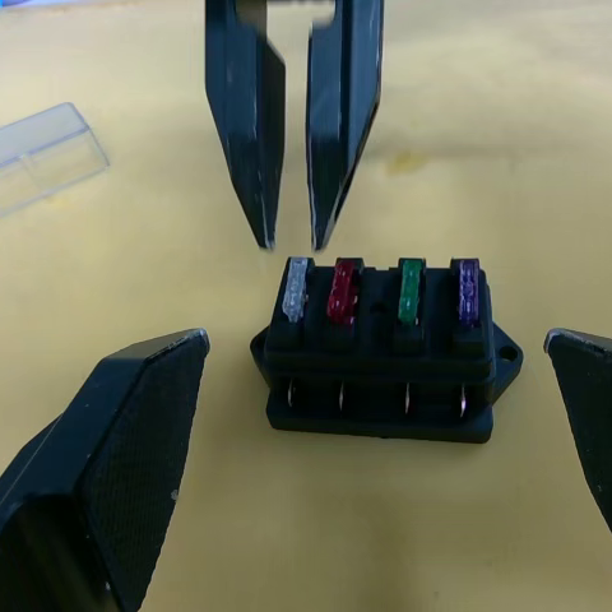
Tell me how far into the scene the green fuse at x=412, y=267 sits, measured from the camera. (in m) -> about 0.132 m
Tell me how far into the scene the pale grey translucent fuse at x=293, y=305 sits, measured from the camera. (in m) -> about 0.132 m
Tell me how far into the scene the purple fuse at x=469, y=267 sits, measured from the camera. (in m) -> about 0.131 m
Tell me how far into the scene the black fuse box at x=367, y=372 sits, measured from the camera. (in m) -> about 0.128 m
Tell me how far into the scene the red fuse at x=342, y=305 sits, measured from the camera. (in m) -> about 0.129 m
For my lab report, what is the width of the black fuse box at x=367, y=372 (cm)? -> about 4.6 cm
